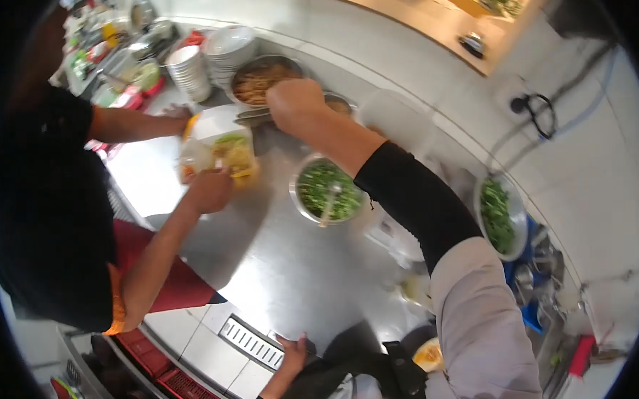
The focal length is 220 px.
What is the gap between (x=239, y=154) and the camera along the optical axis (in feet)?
1.719

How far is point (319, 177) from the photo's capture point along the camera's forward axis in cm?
54.6

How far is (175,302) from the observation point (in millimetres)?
563

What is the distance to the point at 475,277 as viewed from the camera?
164mm

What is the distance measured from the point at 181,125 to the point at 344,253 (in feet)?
1.958

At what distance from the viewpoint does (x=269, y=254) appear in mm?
508

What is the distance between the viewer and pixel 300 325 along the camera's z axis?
0.463 m

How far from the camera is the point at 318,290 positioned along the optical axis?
49.0 cm

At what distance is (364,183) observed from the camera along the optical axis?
0.265 meters

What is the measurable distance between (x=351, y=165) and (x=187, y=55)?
58.3 centimetres

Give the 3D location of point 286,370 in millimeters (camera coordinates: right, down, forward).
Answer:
(-76, 370, 369)

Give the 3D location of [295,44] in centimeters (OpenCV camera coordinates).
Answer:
(-7.2, -44.2, 51.0)

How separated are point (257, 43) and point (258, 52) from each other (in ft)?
0.122

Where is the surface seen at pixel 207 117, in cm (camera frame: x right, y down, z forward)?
(-32.9, -24.3, 55.6)

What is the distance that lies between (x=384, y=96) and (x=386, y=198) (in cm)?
33.9

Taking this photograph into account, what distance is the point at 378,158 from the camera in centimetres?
25.7
